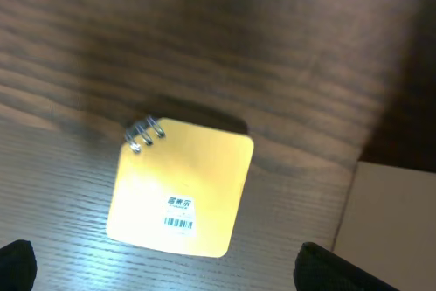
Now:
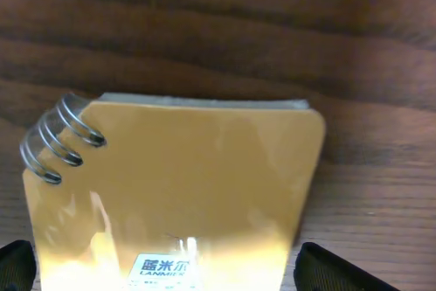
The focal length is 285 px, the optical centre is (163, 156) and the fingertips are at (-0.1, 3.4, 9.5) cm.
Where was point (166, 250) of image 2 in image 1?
[181, 193]
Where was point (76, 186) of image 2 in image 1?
[147, 155]
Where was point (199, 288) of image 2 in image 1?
[193, 219]
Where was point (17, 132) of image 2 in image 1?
[111, 124]
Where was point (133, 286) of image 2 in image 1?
[162, 213]
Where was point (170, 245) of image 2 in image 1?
[183, 191]
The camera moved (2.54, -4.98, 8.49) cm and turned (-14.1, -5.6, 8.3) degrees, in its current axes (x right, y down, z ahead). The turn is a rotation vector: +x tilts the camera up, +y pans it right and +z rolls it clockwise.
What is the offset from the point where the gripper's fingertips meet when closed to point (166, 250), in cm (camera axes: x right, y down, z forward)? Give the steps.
Match in image 1: (181, 193)
Lens distortion: small
Without the rotation = (181, 193) rotated by (14.1, 5.6, -8.3) degrees = (209, 118)
Disparity in y = 118 − 250 = -132 px
Pixels from centre = 118 − 156 = -38 px
Depth = (focal length × move down − pixels from centre × move ahead) ÷ disparity = (285 × (-4.98) − (-38) × 8.49) ÷ (-132) = (-1419.3 − (-322.62)) ÷ (-132) = -1096.68 ÷ (-132) = 8.3 cm
Right of the camera = (x − centre x) × depth ÷ focal length = (166 − 163) × 8.3 ÷ 285 = 0.1 cm
Down from the camera = (y − centre y) × depth ÷ focal length = (250 − 156) × 8.3 ÷ 285 = 2.7 cm
Offset = (right, down, depth) − fingertips = (0.1, 2.7, 8.3) − (-0.1, 3.4, 9.5) = (0.2, -0.7, -1.2) cm
Is that point where the fingertips would close? maybe
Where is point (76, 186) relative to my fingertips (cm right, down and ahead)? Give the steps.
Match in image 1: (147, 155)
Lens distortion: small
Without the rotation = (147, 155) rotated by (14.1, 5.6, -8.3) degrees = (170, 84)
Disparity in y = 84 − 186 = -102 px
Pixels from centre = 84 − 156 = -72 px
Depth = (focal length × move down − pixels from centre × move ahead) ÷ disparity = (285 × (-4.98) − (-72) × 8.49) ÷ (-102) = (-1419.3 − (-611.28)) ÷ (-102) = -808.02 ÷ (-102) = 7.9 cm
Right of the camera = (x − centre x) × depth ÷ focal length = (76 − 163) × 7.9 ÷ 285 = -2.4 cm
Down from the camera = (y − centre y) × depth ÷ focal length = (186 − 156) × 7.9 ÷ 285 = 0.8 cm
Offset = (right, down, depth) − fingertips = (-2.4, 0.8, 7.9) − (-0.1, 3.4, 9.5) = (-2.3, -2.6, -1.6) cm
Is that point where the fingertips would close? no
